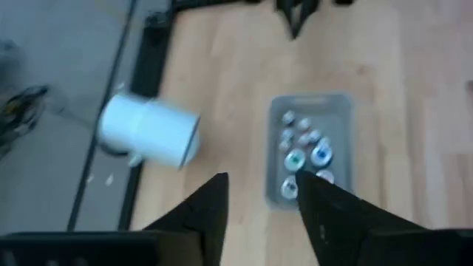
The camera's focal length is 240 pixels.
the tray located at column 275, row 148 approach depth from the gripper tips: 0.320m
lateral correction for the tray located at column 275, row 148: right
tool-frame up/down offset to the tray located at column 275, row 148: down 0.121m
